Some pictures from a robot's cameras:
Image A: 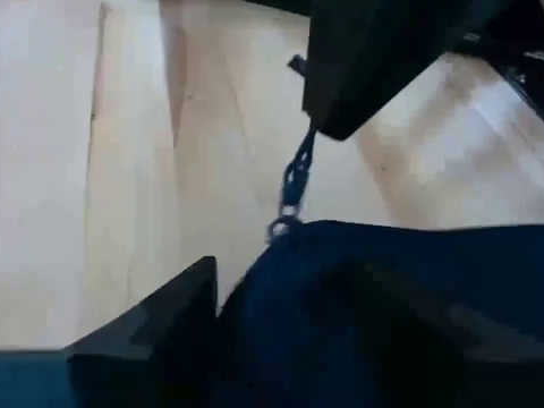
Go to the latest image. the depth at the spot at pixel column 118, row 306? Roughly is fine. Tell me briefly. Depth: 14 centimeters.
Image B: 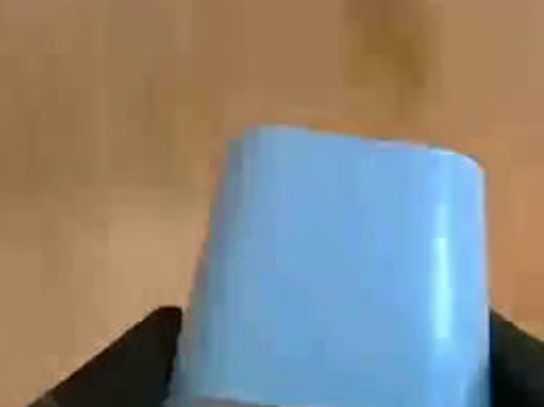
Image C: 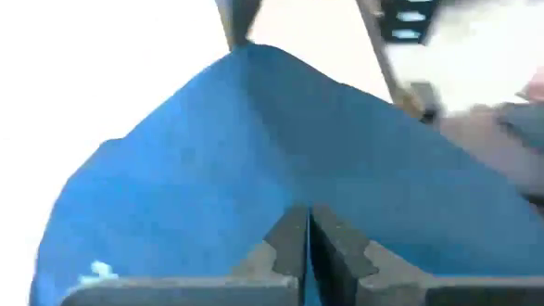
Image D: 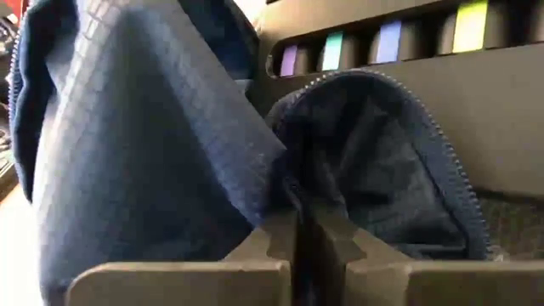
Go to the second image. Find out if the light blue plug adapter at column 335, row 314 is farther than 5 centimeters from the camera Yes.
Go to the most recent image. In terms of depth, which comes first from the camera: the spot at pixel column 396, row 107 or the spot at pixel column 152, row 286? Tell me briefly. The spot at pixel column 152, row 286.
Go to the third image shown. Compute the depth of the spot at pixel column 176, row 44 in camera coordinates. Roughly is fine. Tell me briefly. That's 49 centimeters.
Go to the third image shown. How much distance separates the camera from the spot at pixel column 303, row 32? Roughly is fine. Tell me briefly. 48 centimeters, roughly.
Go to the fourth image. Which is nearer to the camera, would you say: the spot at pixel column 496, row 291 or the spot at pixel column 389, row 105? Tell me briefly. The nearer one is the spot at pixel column 496, row 291.
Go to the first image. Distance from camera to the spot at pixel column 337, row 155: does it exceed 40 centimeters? No.
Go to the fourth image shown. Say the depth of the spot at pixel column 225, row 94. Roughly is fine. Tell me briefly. The depth is 9 centimeters.
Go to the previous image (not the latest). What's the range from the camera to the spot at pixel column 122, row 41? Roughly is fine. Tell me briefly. Depth: 51 centimeters.
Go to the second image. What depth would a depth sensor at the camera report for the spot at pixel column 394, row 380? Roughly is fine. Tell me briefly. The depth is 8 centimeters.
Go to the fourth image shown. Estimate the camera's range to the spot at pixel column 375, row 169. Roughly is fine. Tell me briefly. 11 centimeters from the camera.
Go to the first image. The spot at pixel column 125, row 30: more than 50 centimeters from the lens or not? No.
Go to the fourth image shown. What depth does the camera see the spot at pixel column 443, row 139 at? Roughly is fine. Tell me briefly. Close to 10 centimeters.
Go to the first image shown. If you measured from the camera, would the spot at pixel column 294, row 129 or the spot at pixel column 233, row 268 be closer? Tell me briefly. Pretty sure it's the spot at pixel column 233, row 268.
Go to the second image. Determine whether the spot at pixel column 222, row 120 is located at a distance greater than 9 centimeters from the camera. Yes.
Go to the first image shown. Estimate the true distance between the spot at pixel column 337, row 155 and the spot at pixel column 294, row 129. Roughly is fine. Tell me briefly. I get 3 centimeters.
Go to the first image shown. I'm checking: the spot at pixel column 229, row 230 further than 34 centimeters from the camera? No.
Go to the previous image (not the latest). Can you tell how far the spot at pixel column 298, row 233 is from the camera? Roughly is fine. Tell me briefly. Somewhere near 8 centimeters.
